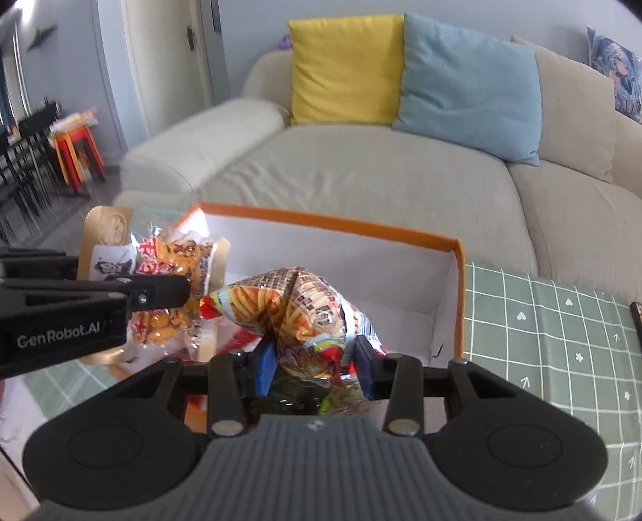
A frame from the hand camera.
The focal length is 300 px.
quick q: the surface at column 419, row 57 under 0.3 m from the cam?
No.
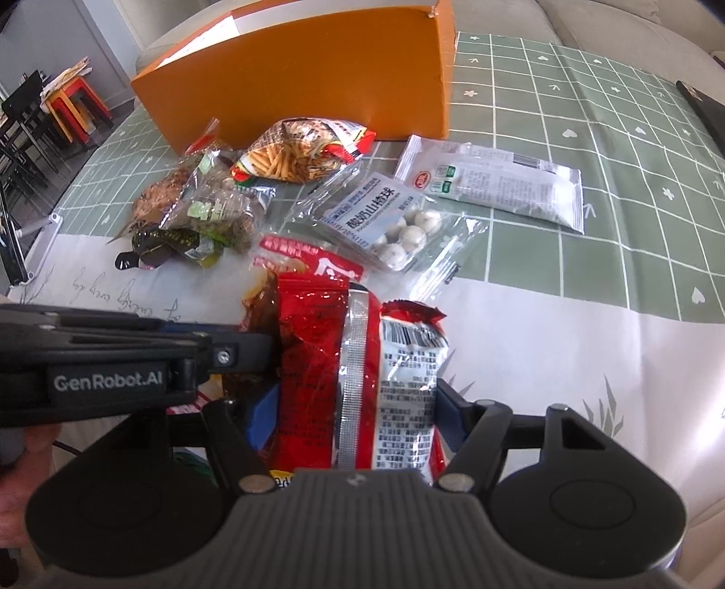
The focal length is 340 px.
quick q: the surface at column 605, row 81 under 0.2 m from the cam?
No.
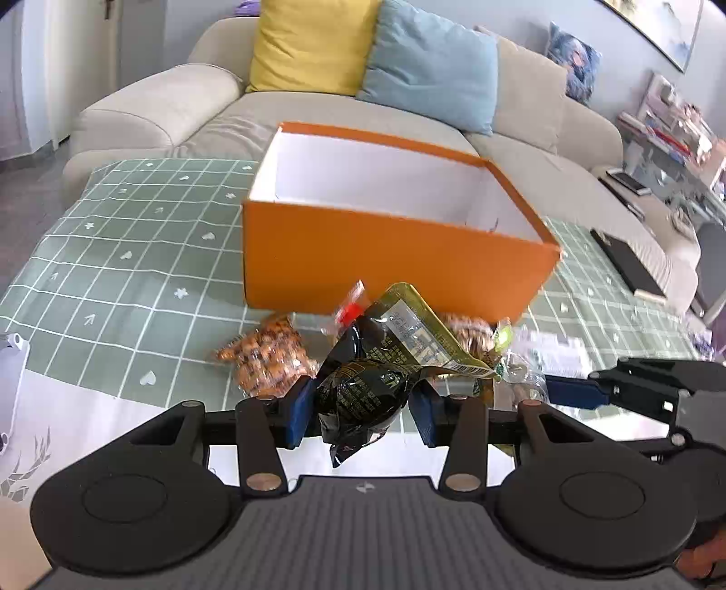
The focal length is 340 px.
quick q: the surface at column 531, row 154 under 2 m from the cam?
Yes.
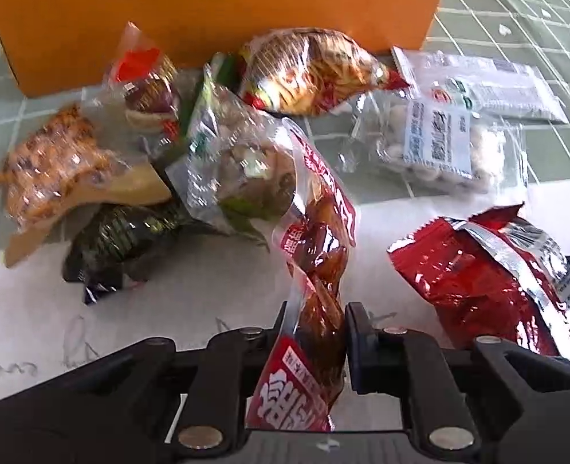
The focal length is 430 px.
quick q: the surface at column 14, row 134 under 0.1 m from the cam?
No.
